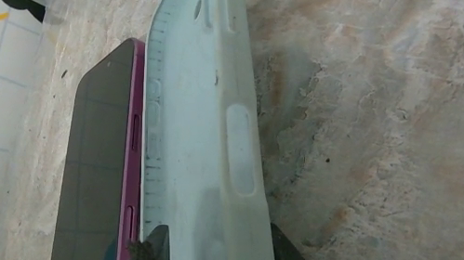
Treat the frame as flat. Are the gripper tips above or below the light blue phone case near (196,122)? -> below
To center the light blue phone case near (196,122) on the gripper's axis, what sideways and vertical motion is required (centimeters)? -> 0.7 to the left, 1.5 up
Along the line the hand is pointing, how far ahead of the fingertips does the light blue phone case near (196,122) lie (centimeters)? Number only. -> 4.1
